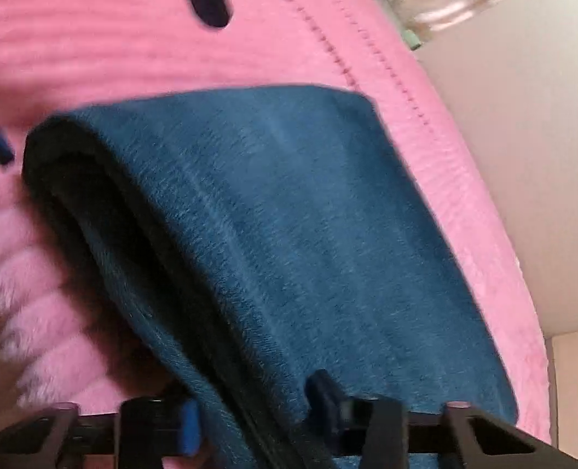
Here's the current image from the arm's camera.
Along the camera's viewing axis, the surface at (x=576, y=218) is 1.16 m out.
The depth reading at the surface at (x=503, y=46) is 1.20 m.
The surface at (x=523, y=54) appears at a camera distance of 1.17 m.
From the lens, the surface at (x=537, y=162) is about 1.21 m away.
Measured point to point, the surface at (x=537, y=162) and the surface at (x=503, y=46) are 0.43 m apart.
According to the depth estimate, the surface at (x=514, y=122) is 1.23 m from the camera.
